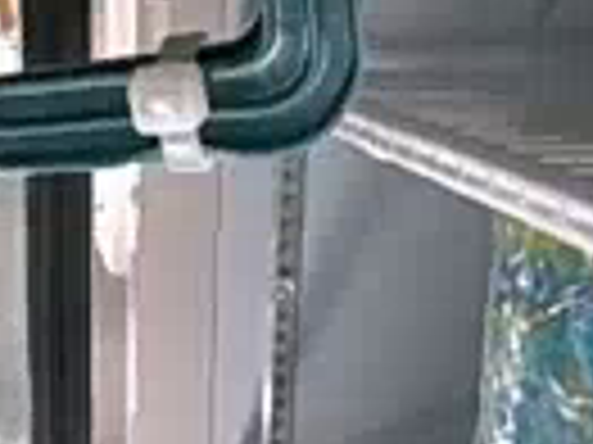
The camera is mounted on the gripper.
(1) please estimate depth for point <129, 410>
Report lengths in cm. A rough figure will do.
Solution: 63
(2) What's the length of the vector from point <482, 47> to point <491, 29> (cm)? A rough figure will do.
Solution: 1
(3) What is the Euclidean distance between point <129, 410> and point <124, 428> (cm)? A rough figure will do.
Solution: 4
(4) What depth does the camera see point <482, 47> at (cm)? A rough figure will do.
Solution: 61
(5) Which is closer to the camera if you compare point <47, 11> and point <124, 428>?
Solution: point <47, 11>
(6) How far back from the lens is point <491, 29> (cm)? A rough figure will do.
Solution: 61
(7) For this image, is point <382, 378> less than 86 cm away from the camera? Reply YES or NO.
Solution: YES.
